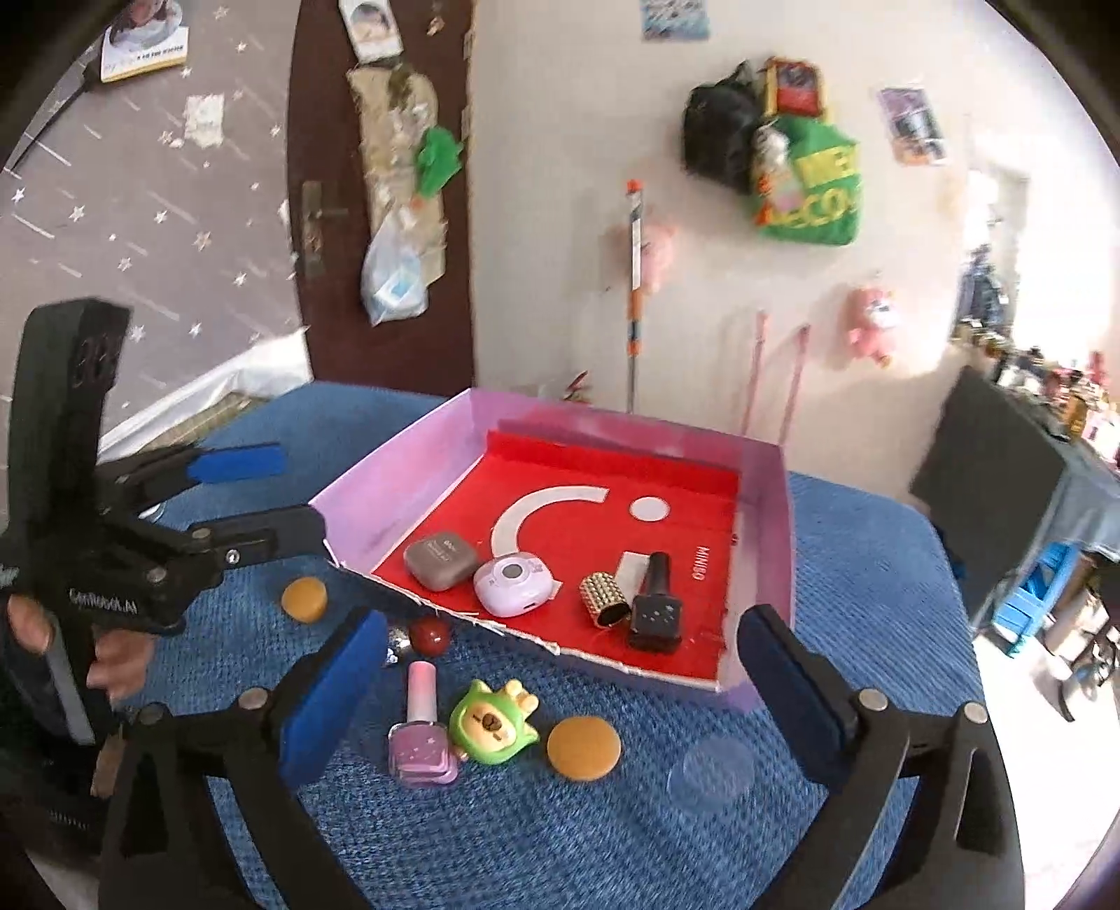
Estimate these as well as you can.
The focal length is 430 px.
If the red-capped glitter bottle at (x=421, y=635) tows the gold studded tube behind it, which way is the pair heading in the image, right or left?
Left.
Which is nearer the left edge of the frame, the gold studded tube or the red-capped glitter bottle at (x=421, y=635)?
The red-capped glitter bottle.
